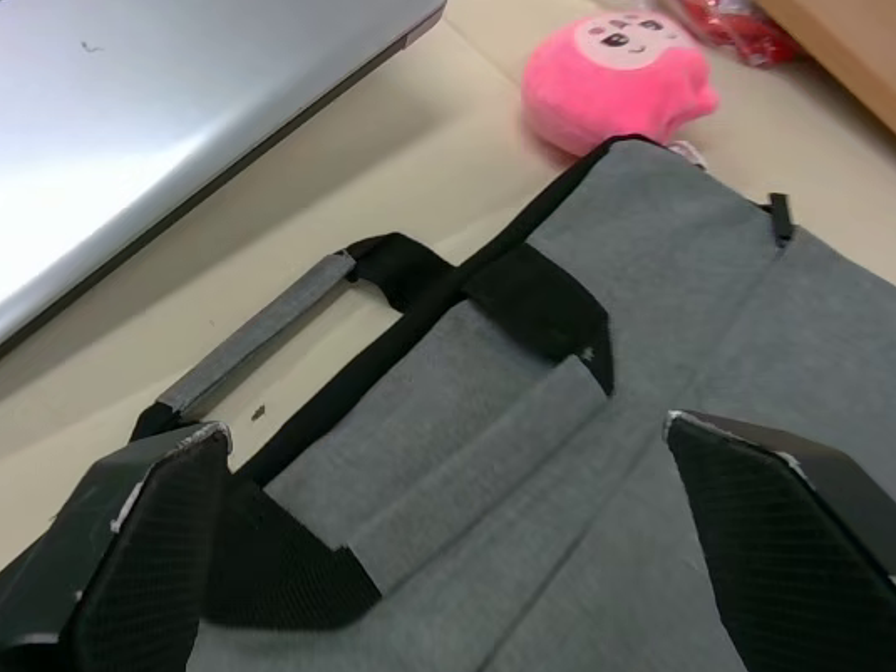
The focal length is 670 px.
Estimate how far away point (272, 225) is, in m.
0.285
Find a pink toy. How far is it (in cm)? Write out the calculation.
Pixel: (618, 72)
Edges: (523, 94), (707, 68)
Apparent size = √((707 − 523)² + (94 − 68)²) = 186 px
Actual size ≈ 8.8 cm
Distance from the camera = focal length × actual size ÷ apparent size = 670 × 8.8 ÷ 186 = 31.7 cm
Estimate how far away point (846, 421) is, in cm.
22.3
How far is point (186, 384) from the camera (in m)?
0.239
